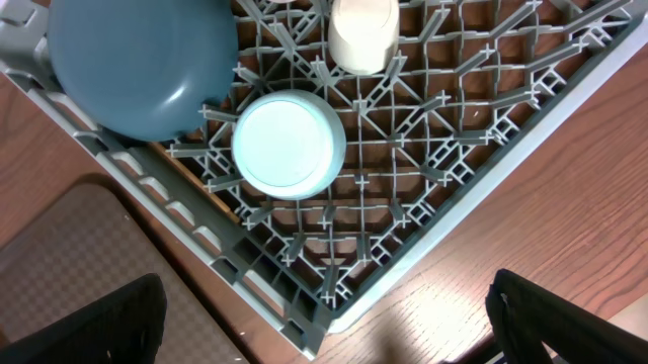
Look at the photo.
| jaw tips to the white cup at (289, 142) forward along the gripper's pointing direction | 8.8 inches |
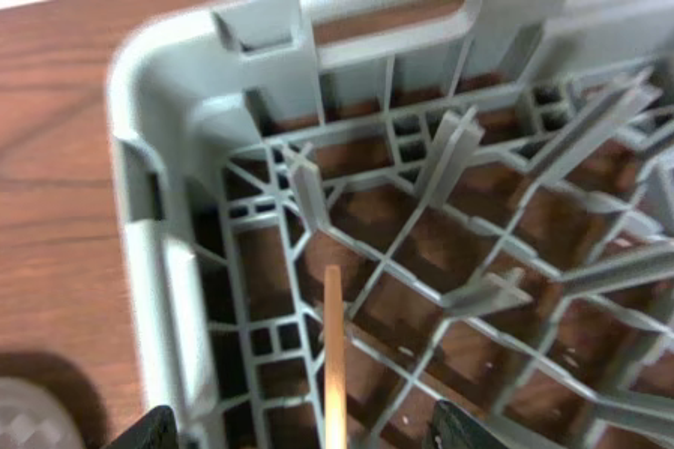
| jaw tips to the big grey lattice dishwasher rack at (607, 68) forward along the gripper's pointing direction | 6.9 inches |
